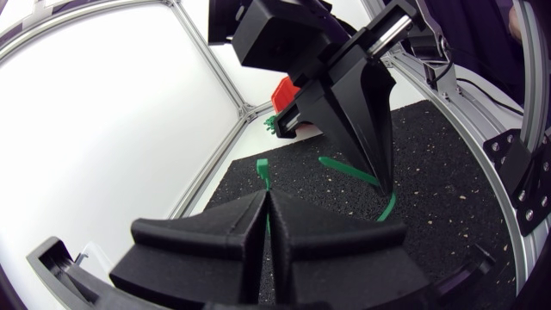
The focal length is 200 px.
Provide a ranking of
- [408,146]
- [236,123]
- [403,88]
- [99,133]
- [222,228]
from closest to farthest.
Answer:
[222,228] < [408,146] < [99,133] < [403,88] < [236,123]

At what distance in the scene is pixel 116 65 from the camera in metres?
0.457

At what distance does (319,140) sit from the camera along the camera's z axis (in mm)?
453

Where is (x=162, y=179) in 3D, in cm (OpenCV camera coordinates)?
(-31.9, 11.9, 52.3)

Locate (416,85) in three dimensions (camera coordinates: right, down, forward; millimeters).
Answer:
(398, -146, 395)

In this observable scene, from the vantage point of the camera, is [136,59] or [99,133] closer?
[99,133]

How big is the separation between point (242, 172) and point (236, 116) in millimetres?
452

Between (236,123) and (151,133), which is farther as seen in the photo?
(236,123)

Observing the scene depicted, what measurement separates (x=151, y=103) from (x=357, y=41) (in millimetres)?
635

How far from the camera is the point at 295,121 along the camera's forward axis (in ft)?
0.578

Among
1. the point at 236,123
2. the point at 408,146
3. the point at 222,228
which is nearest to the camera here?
the point at 222,228

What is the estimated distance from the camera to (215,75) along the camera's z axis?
86.2 cm

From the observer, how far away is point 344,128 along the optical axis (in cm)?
11.5

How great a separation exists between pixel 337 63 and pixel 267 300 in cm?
28.0

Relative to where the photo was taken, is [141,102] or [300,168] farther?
[141,102]

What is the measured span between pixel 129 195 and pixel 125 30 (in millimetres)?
579

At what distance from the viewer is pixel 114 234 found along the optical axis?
1.110 feet

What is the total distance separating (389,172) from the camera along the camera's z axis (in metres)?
0.102

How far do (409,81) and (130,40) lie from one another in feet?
3.067

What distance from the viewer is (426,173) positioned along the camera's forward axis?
0.706 feet

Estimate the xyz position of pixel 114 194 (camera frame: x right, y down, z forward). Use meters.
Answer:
(-0.401, 0.141, 0.380)

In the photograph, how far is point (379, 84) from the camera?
0.383ft

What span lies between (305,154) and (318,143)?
0.140 feet
